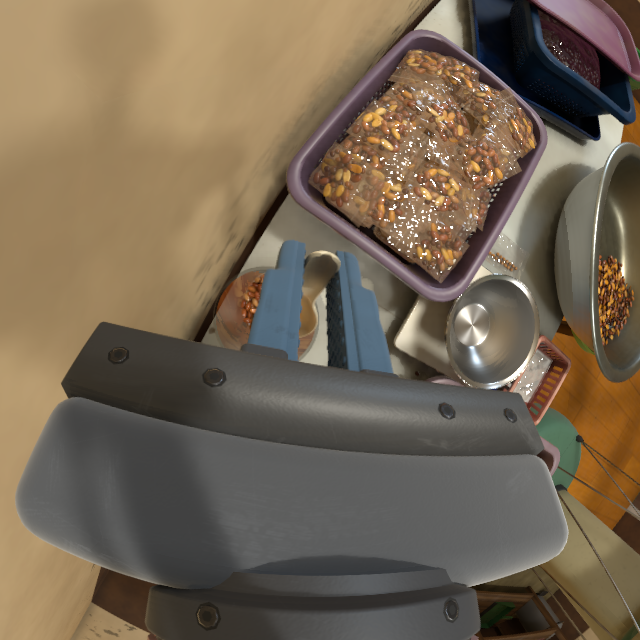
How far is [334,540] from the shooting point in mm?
40

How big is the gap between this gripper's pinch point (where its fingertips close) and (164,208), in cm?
11.6

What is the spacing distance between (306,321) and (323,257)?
0.452 feet

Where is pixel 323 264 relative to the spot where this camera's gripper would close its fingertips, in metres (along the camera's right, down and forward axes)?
(0.003, 0.003, -0.018)

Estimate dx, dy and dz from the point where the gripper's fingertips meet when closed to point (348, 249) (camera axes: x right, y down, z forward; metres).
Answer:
(0.042, -0.074, 0.300)

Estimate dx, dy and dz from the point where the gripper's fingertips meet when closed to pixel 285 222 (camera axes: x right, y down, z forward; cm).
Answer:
(-4.7, -11.2, 29.0)

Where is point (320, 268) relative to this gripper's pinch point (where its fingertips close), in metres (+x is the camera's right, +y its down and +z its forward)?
(0.002, 0.004, -0.013)

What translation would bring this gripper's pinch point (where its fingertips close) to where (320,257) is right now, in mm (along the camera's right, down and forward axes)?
(2, 2, -25)

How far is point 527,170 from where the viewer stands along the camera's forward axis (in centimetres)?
33.3

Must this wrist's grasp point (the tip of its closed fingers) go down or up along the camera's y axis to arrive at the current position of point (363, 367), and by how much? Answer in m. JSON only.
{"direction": "down", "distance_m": 0.040}

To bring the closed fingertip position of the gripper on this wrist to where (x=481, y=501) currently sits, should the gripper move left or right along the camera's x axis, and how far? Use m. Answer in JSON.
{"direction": "right", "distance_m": 0.033}

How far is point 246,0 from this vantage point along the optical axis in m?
0.102

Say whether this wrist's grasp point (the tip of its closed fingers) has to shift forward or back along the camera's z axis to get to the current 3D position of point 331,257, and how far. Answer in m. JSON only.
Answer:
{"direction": "back", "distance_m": 0.030}

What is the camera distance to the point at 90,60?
0.063 meters

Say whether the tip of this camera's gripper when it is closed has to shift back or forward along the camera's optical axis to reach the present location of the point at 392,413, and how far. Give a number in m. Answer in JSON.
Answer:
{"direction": "back", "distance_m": 0.087}

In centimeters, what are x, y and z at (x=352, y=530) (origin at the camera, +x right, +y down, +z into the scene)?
(0.5, 3.2, 4.2)

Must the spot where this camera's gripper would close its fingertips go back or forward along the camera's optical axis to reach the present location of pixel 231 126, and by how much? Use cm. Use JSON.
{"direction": "forward", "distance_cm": 4.6}

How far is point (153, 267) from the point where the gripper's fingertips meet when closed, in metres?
0.144
